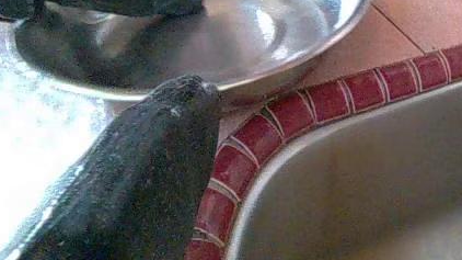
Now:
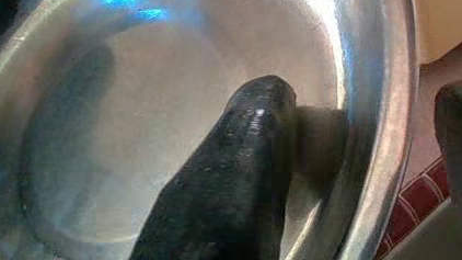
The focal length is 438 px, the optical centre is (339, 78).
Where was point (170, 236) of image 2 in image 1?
on the gripper
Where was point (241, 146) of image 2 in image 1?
on the gripper
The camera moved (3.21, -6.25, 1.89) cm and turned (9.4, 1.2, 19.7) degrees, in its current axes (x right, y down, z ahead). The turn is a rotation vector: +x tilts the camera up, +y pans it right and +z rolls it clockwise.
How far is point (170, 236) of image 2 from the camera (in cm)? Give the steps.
In image 1: it moves with the camera, so can't triangulate
Depth by eye ≈ 5.7 cm
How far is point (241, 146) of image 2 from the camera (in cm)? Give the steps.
In image 1: it moves with the camera, so can't triangulate
Depth by eye ≈ 6.9 cm
